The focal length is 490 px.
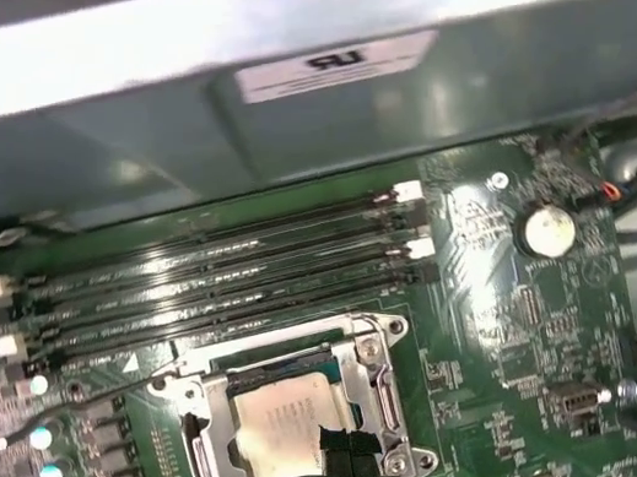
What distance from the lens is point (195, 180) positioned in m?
0.149

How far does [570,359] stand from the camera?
19.7cm

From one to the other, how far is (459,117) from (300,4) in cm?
9.4

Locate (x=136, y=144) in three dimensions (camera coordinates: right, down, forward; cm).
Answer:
(-3.7, -1.9, 10.0)

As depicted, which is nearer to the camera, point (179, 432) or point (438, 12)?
point (438, 12)

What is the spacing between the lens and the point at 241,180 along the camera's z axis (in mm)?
168

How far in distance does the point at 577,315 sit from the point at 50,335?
0.682ft

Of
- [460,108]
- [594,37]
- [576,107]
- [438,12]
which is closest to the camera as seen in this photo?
[438,12]

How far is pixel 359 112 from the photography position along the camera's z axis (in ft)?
0.375

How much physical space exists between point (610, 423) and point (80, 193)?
0.219m

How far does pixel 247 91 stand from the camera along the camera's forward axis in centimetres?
8.2

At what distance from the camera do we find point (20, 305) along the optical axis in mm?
172

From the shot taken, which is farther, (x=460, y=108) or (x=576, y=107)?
(x=576, y=107)

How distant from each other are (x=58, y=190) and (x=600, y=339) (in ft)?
0.675

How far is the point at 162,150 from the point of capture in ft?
0.353

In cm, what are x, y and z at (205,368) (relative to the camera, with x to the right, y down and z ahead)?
(-4.4, 5.1, 18.7)

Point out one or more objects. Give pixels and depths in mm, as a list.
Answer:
- cpu (277, 418): 182 mm
- coin battery (548, 228): 191 mm

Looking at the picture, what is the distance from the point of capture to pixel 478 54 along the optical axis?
0.300 feet
